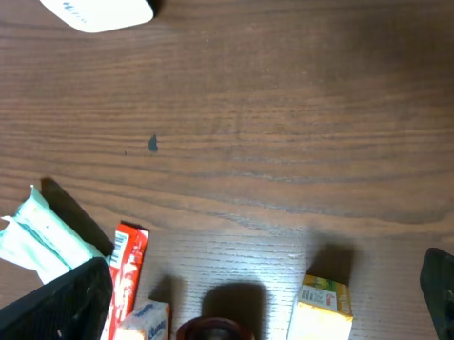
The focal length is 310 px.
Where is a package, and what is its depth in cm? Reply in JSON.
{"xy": [322, 314], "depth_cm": 20.9}
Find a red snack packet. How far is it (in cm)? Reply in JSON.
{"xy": [129, 243], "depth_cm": 29.8}
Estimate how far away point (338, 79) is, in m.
0.259
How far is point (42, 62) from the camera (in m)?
0.325
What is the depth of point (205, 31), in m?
0.285
